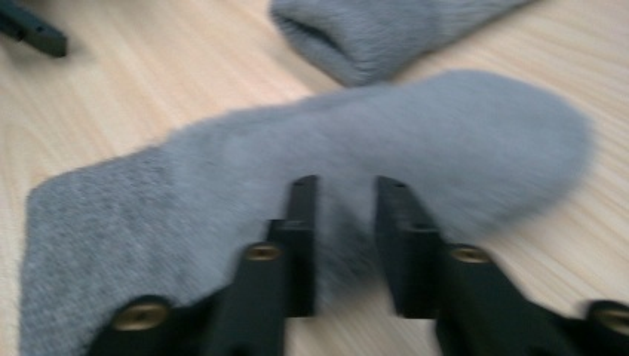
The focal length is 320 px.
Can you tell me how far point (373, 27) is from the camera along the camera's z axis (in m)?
0.15

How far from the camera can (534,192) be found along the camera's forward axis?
13.0cm

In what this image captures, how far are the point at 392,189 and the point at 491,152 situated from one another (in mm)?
69

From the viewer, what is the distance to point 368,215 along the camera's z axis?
0.12 metres

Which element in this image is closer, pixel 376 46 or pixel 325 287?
pixel 325 287

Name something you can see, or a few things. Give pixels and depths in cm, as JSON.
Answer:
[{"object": "grey mitten", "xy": [334, 169], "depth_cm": 12.8}]

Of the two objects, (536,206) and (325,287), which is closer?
(325,287)

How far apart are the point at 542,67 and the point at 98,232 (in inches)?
9.52

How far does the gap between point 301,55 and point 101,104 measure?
0.400 feet

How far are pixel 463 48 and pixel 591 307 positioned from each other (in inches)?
7.05

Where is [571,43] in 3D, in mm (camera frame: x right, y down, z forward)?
(160, -83, 199)

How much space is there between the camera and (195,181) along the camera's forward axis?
13.1 centimetres

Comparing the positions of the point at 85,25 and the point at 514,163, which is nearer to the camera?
the point at 514,163

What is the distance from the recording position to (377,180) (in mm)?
101

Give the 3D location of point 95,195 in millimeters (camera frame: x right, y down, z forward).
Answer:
(-86, 7, 126)

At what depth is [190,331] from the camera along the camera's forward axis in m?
0.06

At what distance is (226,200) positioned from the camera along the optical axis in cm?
11.9

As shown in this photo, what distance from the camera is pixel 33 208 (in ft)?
0.40
